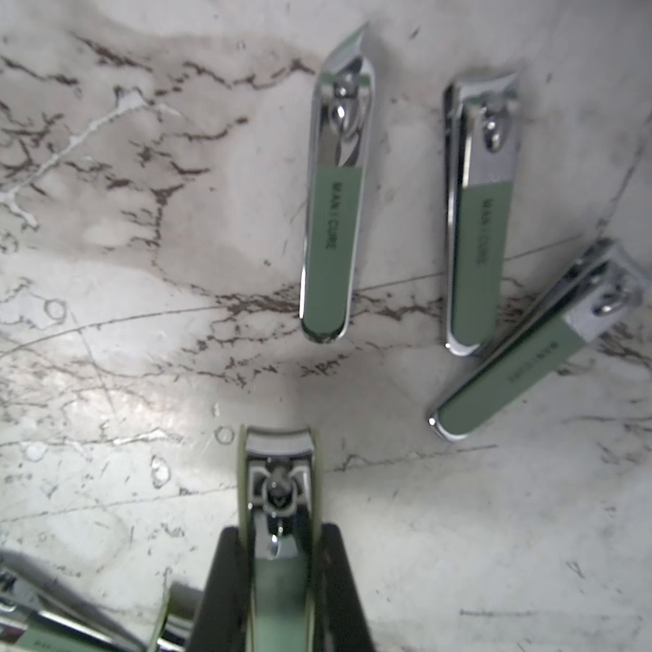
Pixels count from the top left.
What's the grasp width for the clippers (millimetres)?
12
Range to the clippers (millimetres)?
84
